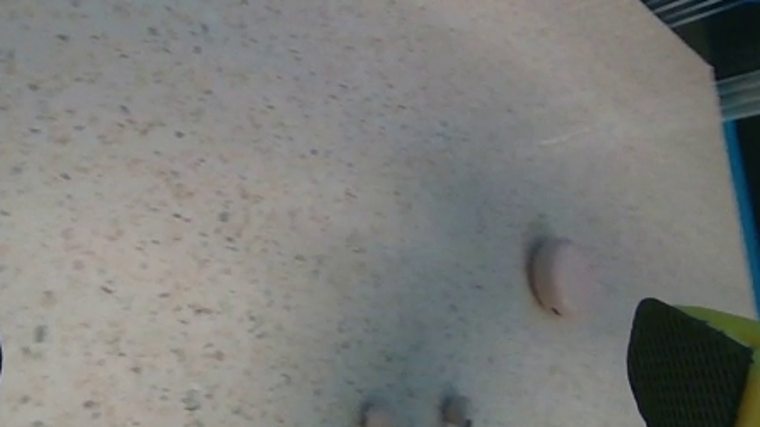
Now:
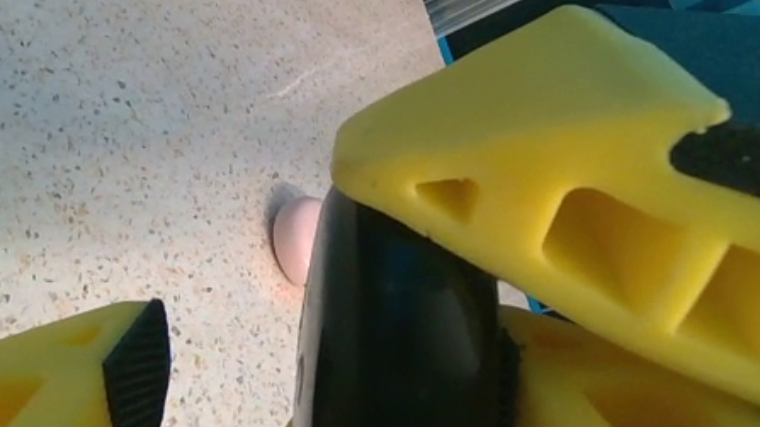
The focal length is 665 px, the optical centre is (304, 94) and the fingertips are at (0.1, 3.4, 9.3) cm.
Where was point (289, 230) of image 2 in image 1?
[548, 264]
